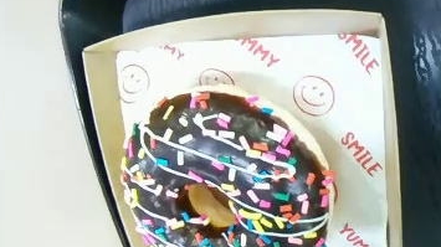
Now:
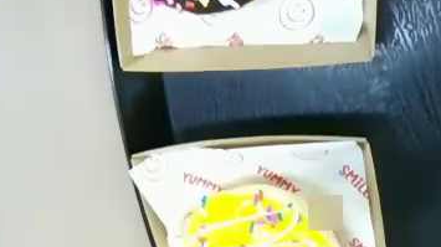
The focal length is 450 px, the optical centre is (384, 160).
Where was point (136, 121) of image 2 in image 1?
out of view
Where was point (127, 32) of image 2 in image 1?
out of view
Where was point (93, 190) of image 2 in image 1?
out of view
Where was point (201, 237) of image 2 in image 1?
out of view
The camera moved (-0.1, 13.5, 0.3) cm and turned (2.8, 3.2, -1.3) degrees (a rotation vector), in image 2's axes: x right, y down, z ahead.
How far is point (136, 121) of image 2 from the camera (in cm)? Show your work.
Match in image 1: out of view, so can't triangulate
Depth by eye ≈ 22.4 cm
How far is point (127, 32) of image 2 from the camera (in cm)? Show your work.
Match in image 1: out of view, so can't triangulate
Depth by eye ≈ 19.5 cm
